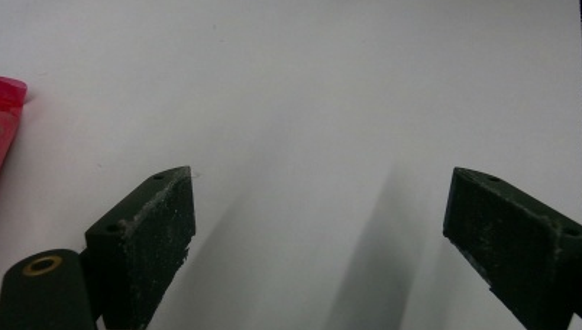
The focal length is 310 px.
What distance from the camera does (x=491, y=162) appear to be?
14.1cm

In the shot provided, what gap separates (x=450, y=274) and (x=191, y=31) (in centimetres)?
16.7

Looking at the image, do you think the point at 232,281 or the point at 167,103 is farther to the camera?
the point at 167,103

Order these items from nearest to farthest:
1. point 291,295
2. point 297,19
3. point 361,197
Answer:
point 291,295, point 361,197, point 297,19

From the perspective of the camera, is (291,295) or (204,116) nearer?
(291,295)

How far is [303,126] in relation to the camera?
14.2cm

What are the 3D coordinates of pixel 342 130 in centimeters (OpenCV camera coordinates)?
(2.3, -1.5, 14.2)

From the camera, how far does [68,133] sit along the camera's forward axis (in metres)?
0.130

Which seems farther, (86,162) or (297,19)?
(297,19)

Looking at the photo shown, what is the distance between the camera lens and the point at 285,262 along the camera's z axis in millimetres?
111

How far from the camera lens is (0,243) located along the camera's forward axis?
10.7cm

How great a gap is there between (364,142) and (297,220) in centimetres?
4.8

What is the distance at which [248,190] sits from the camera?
124 mm

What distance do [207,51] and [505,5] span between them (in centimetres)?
19.7

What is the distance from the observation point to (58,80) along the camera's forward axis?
0.143m

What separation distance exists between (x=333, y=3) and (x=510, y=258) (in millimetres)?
171

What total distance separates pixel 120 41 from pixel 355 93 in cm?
12.2

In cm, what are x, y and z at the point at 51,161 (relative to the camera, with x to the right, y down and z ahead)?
(-9.5, -0.1, 12.3)

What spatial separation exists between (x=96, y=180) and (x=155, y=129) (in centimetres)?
3.1

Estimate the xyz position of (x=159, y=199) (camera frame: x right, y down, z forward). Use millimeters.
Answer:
(-30, 8, 72)

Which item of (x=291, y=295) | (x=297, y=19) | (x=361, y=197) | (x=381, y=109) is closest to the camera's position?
(x=291, y=295)

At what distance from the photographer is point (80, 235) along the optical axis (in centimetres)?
11.0

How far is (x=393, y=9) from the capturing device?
19.2cm
